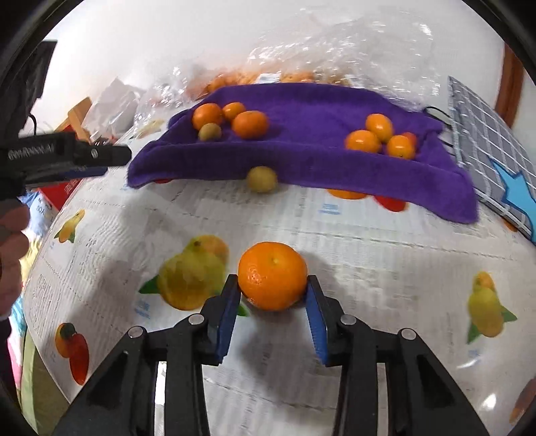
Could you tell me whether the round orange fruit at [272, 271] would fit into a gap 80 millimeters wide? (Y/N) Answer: Y
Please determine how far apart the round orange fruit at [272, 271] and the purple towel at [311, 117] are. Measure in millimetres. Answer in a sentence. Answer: As the crow flies, the round orange fruit at [272, 271] to the purple towel at [311, 117] is 238 millimeters.
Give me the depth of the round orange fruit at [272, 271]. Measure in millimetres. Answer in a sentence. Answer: The z-distance from the camera to the round orange fruit at [272, 271] is 100 millimeters.
